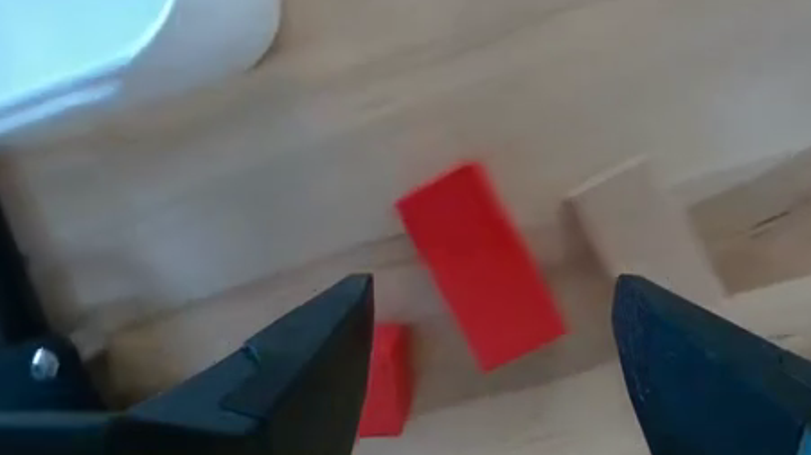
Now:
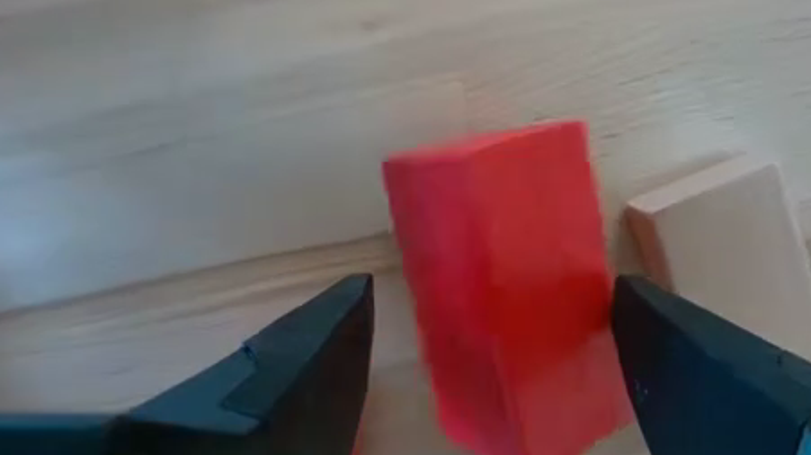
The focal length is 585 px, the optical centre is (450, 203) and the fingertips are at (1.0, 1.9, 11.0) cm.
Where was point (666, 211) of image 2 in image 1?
[583, 198]
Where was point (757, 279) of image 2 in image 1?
[650, 236]
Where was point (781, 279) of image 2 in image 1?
[665, 234]
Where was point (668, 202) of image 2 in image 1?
[583, 192]
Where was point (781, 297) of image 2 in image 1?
[673, 249]
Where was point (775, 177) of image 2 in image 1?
[648, 169]
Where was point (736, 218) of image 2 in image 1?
[627, 198]
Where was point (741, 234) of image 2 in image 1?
[633, 208]
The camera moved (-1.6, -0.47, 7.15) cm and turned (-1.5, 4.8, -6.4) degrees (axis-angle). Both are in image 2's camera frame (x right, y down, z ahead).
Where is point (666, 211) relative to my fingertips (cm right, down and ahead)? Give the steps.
Match in image 1: (583, 198)
Lens distortion: small
Without the rotation = (583, 198) rotated by (1.5, -4.8, 6.4) degrees = (533, 195)
Shift in x = 533 - 666 = -133 px
Pixels from centre = 533 - 450 = 83 px
Depth = (focal length · move right - pixels from centre · move ahead) / shift = (585 · (-1.6) - 83 · 7.15) / (-133) = (-936 - 593.45) / (-133) = -1529.45 / (-133) = 11.5 cm
Right of the camera = (x - centre x) · depth / focal length = (666 - 450) · 11.5 / 585 = 4.2 cm
Down from the camera = (y - centre y) · depth / focal length = (211 - 203) · 11.5 / 585 = 0.2 cm
From the fingertips = (right, down, depth) - fingertips = (4.2, 0.2, 11.5) - (1.0, 1.9, 11.0) = (3.2, -1.7, 0.5) cm
Is that point where the fingertips would close? maybe
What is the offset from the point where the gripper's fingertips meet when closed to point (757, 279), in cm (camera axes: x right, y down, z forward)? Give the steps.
Match in image 1: (650, 236)
Lens distortion: small
Without the rotation = (650, 236) rotated by (1.5, -4.8, 6.4) degrees = (593, 239)
Shift in x = 593 - 757 = -164 px
Pixels from centre = 593 - 450 = 143 px
Depth = (focal length · move right - pixels from centre · move ahead) / shift = (585 · (-1.6) - 143 · 7.15) / (-164) = (-936 - 1022.45) / (-164) = -1958.45 / (-164) = 11.9 cm
Right of the camera = (x - centre x) · depth / focal length = (757 - 450) · 11.9 / 585 = 6.2 cm
Down from the camera = (y - centre y) · depth / focal length = (279 - 203) · 11.9 / 585 = 1.5 cm
From the fingertips = (right, down, depth) - fingertips = (6.2, 1.5, 11.9) - (1.0, 1.9, 11.0) = (5.2, -0.4, 0.9) cm
Is that point where the fingertips would close? no
